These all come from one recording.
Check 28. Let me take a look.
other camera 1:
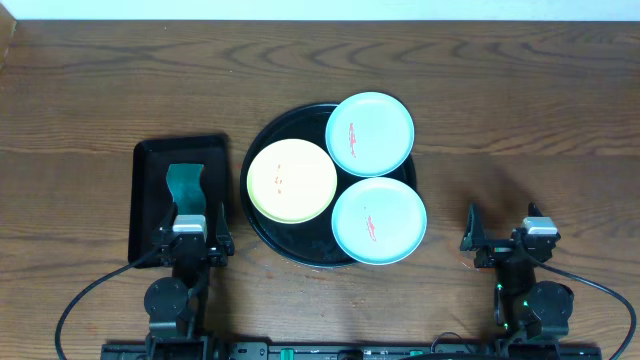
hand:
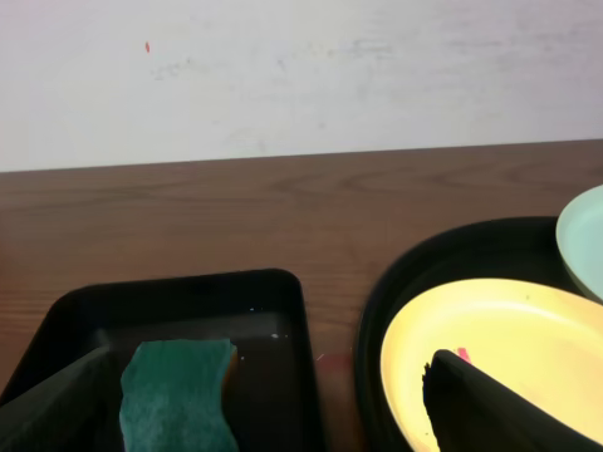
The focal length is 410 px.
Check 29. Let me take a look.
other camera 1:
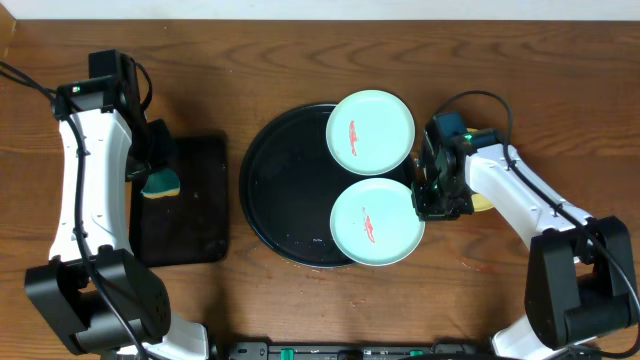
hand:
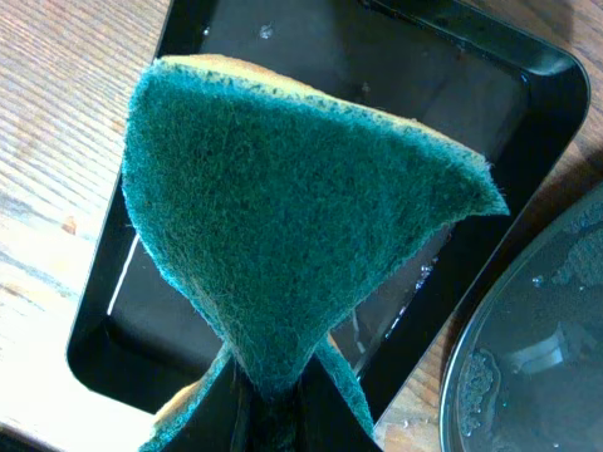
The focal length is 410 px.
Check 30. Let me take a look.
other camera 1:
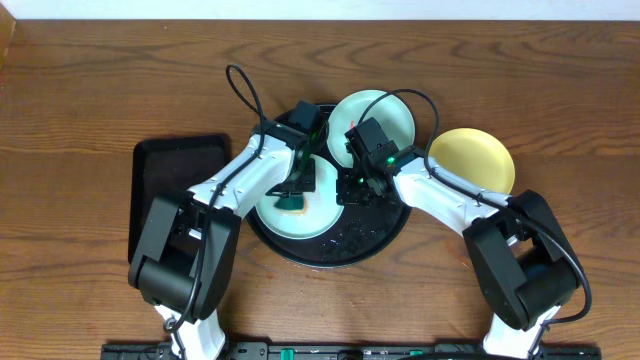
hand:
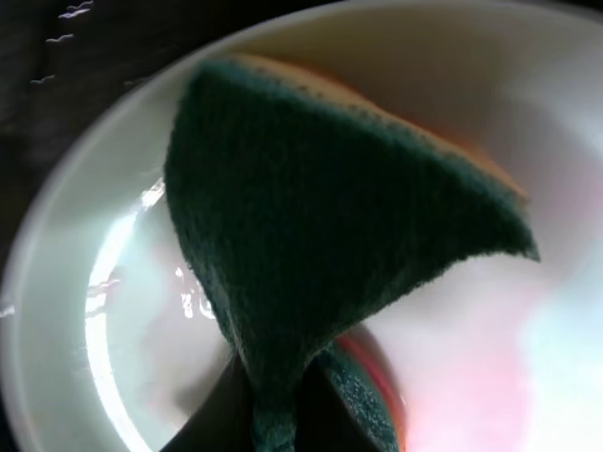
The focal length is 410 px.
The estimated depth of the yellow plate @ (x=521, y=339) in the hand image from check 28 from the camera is 30.1 cm.
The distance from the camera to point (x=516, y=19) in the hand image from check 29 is 21.6 cm.
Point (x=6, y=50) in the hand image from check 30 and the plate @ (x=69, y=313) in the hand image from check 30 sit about 7.2 cm from each other.
